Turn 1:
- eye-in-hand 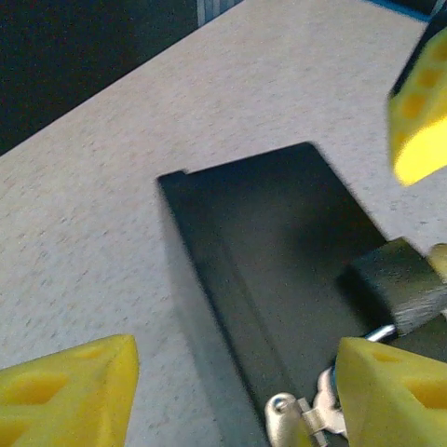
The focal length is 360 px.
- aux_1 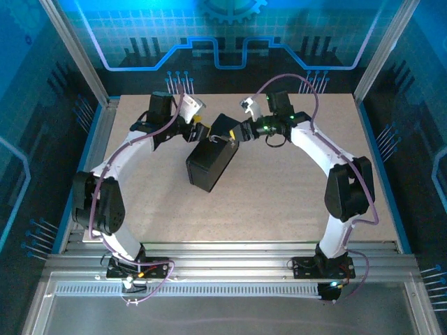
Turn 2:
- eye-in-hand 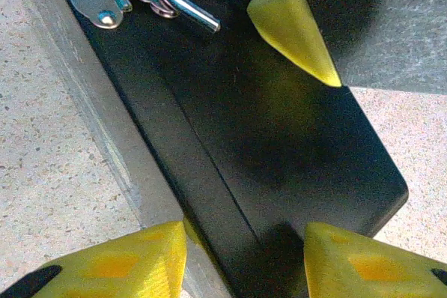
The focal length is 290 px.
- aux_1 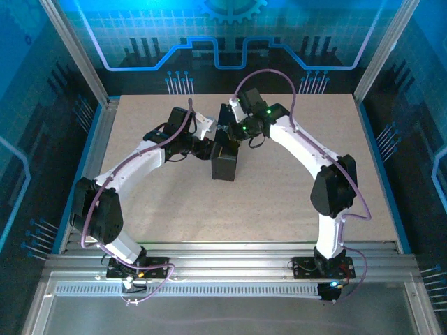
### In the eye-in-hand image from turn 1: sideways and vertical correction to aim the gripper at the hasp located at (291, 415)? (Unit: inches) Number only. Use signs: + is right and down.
[+0.7, +1.3]

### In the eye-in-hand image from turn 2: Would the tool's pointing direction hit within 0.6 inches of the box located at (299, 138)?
No

